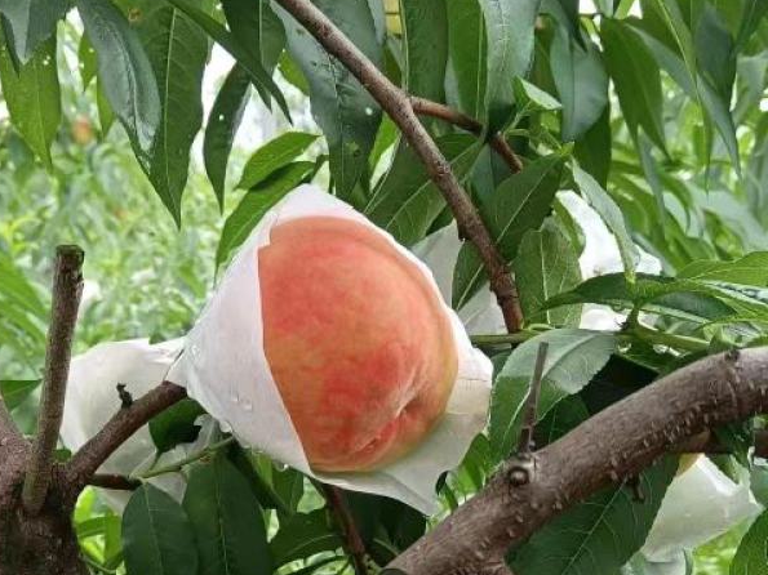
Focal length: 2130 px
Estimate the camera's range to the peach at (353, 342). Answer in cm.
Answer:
69.3 centimeters.
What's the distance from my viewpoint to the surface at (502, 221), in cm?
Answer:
73.5 centimeters.
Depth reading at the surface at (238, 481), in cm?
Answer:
78.7 centimeters.
